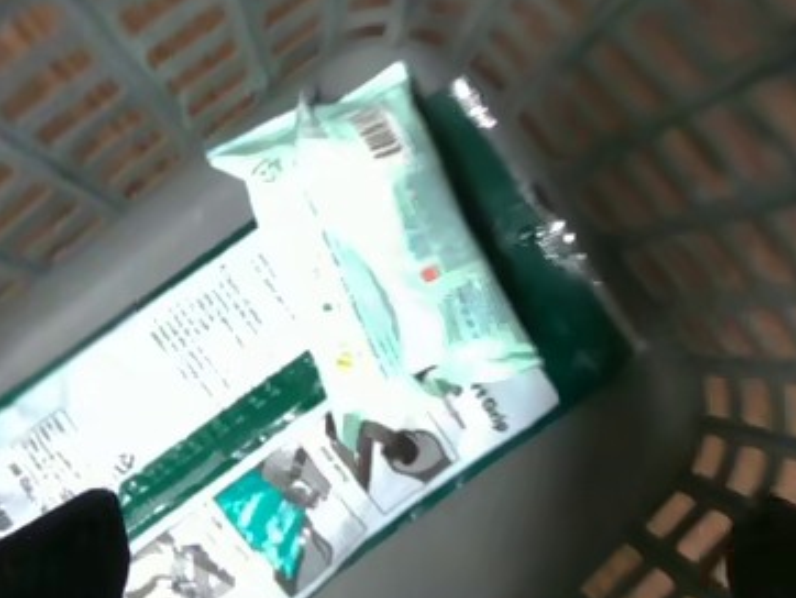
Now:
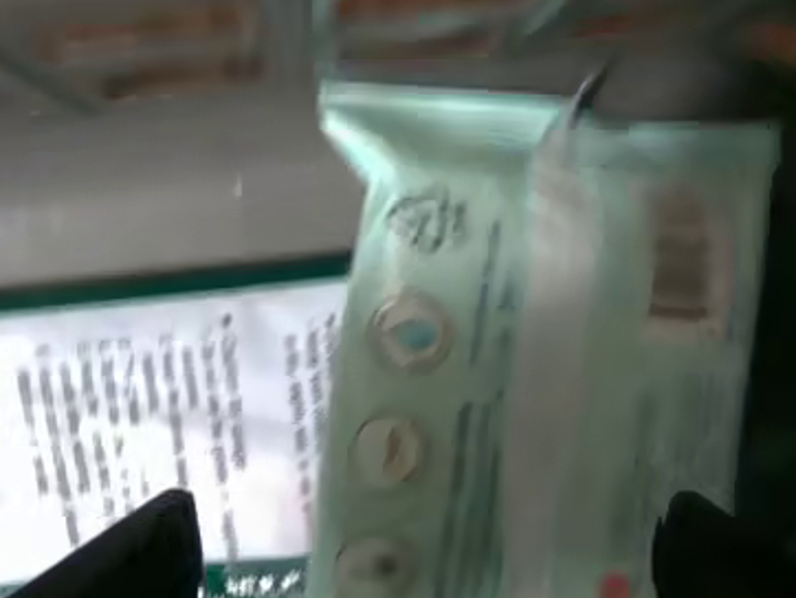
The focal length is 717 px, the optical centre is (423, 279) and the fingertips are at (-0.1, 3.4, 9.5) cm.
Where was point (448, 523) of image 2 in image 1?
[342, 280]
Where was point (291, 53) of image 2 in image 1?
[185, 145]
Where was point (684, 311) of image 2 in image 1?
[391, 150]
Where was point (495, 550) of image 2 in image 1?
[369, 279]
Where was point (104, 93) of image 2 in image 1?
[125, 196]
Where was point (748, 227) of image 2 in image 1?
[402, 105]
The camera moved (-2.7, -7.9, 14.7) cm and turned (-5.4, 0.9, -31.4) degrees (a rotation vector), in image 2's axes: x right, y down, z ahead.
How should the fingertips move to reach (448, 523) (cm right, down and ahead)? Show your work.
Same point in image 1: (342, 280)
Lens distortion: small
Without the rotation = (342, 280) rotated by (5.4, -0.9, 31.4) degrees = (360, 170)
Disparity in y = 170 - 523 = -353 px
Pixels from centre = 170 - 279 = -109 px
Depth = (focal length * move down - pixels from centre * move ahead) / disparity = (717 * (-7.9) - (-109) * 14.7) / (-353) = (-5664.3 - (-1602.3)) / (-353) = -4062 / (-353) = 11.5 cm
Right of the camera = (x - centre x) * depth / focal length = (448 - 423) * 11.5 / 717 = 0.4 cm
Down from the camera = (y - centre y) * depth / focal length = (523 - 279) * 11.5 / 717 = 3.9 cm
Offset = (right, down, depth) - fingertips = (0.4, 3.9, 11.5) - (-0.1, 3.4, 9.5) = (0.5, 0.5, 2.0) cm
Would closing now pinch that exact spot? no
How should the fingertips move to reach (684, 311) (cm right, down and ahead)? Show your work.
Same point in image 1: (391, 150)
Lens distortion: small
Without the rotation = (391, 150) rotated by (5.4, -0.9, 31.4) degrees = (471, 81)
Disparity in y = 81 - 311 = -230 px
Pixels from centre = 81 - 279 = -198 px
Depth = (focal length * move down - pixels from centre * move ahead) / disparity = (717 * (-7.9) - (-198) * 14.7) / (-230) = (-5664.3 - (-2910.6)) / (-230) = -2753.7 / (-230) = 12.0 cm
Right of the camera = (x - centre x) * depth / focal length = (684 - 423) * 12.0 / 717 = 4.4 cm
Down from the camera = (y - centre y) * depth / focal length = (311 - 279) * 12.0 / 717 = 0.5 cm
Offset = (right, down, depth) - fingertips = (4.4, 0.5, 12.0) - (-0.1, 3.4, 9.5) = (4.5, -2.9, 2.5) cm
Would closing now pinch that exact spot? no
